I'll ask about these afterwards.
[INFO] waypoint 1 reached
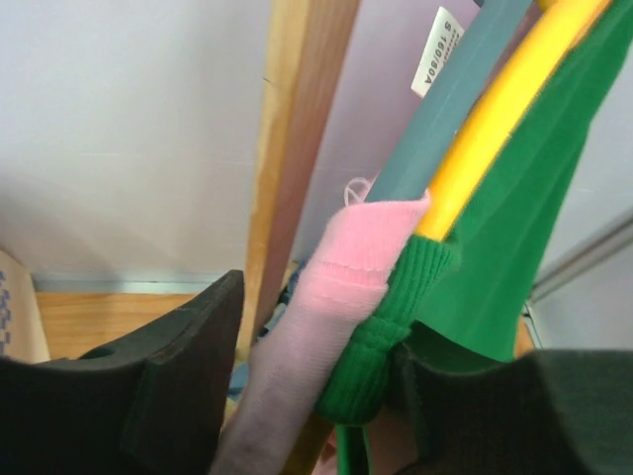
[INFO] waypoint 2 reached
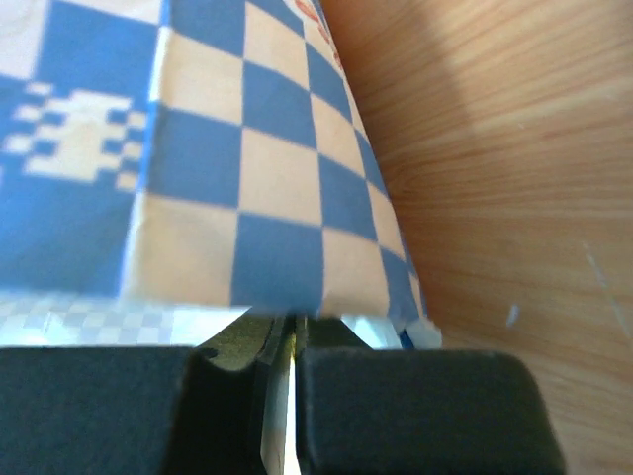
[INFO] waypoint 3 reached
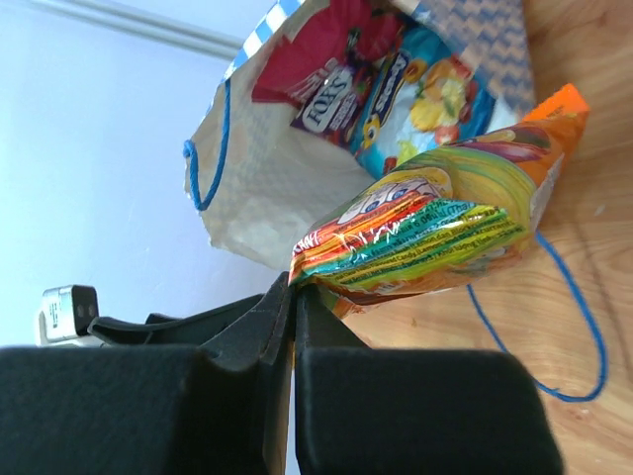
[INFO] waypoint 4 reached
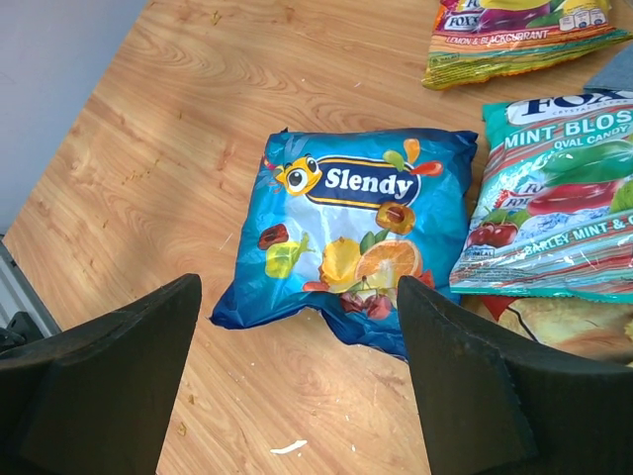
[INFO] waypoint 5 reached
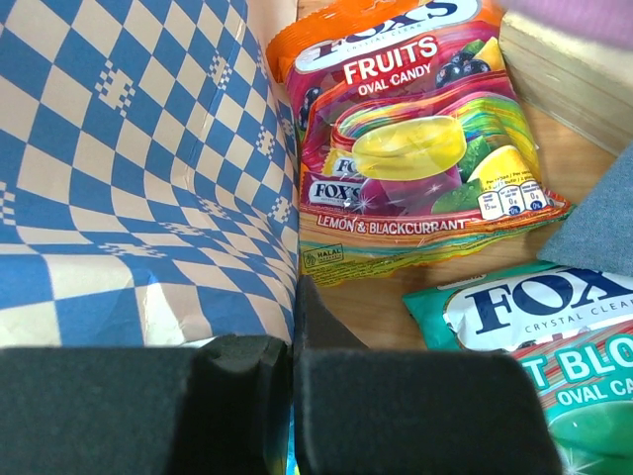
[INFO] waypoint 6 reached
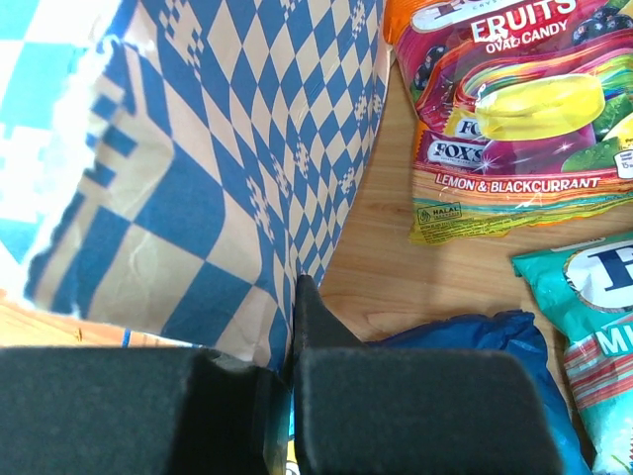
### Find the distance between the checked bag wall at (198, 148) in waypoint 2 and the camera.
6.4 cm

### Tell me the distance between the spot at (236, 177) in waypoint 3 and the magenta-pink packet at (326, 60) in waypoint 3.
15.8 cm

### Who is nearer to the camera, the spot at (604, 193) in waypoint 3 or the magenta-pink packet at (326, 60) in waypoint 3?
the spot at (604, 193) in waypoint 3

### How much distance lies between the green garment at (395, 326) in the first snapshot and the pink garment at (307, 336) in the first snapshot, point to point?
2.0 cm

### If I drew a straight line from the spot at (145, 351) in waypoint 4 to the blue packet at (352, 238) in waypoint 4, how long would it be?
19.2 cm

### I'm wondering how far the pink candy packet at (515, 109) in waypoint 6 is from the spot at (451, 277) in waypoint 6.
9.3 cm

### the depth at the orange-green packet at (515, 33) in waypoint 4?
26.7 cm

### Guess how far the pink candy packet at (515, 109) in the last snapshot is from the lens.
17.8 cm

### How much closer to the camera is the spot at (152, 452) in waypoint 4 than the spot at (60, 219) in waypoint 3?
46.5 cm

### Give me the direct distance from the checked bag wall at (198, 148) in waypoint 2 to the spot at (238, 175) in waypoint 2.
0.8 cm

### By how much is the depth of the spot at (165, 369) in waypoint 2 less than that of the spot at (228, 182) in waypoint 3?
36.9 cm

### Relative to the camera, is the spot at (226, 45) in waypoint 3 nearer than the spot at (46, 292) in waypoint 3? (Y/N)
N

